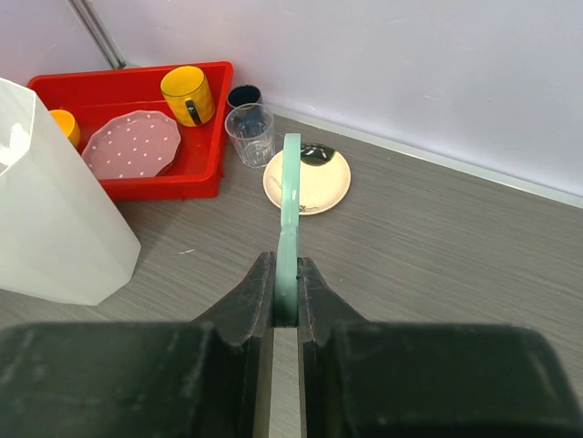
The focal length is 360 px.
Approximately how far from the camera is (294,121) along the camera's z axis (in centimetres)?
70.7

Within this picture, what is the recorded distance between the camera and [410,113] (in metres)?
0.61

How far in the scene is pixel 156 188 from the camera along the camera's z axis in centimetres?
59.7

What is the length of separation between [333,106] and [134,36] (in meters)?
0.49

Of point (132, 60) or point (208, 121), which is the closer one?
point (208, 121)

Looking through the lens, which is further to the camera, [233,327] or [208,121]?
[208,121]

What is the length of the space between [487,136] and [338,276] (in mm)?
331

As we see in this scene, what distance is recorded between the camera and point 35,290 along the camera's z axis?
1.496ft

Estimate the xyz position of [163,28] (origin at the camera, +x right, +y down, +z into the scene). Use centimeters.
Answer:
(-26.6, -39.0, 72.8)

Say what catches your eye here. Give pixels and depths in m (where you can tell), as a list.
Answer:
- glass [249, 135]
- cream plate [319, 188]: 0.617 m
- red tray [173, 185]: 0.568 m

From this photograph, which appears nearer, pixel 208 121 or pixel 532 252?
pixel 532 252

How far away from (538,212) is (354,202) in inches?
11.33

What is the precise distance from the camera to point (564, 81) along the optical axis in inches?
17.88

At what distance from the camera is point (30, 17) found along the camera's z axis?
2.289ft

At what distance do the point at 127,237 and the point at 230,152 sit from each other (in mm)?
245

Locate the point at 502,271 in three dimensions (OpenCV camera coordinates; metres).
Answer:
(0.306, 0.077, 0.517)

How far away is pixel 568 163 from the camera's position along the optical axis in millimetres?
542

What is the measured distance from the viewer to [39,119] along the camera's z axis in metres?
0.37
